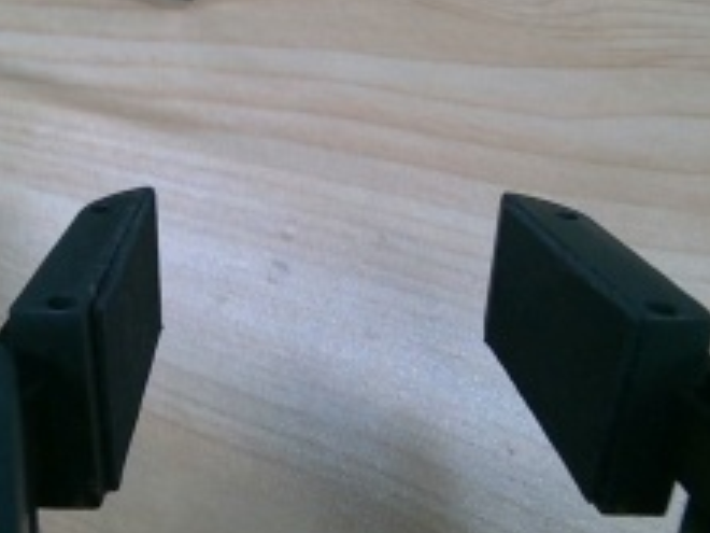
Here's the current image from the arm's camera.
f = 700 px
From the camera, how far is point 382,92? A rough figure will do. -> 17 centimetres
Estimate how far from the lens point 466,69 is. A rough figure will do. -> 17 centimetres
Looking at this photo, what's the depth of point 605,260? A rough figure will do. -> 8 centimetres
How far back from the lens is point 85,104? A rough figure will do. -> 16 centimetres
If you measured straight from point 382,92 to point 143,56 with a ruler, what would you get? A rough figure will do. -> 6 centimetres
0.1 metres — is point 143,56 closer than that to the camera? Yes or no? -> no
